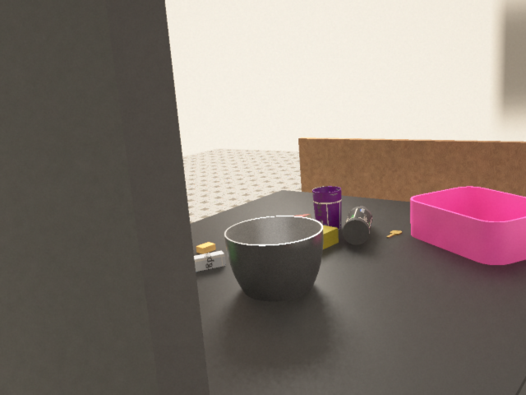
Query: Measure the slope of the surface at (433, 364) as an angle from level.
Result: Roughly 0 deg.
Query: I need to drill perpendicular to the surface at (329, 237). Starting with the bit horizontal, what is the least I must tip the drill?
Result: Roughly 1 deg.
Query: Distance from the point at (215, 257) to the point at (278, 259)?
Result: Roughly 0.234 metres.
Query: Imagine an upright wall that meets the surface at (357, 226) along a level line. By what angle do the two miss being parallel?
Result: Roughly 0 deg.
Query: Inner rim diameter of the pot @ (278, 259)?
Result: Roughly 0.158 metres.
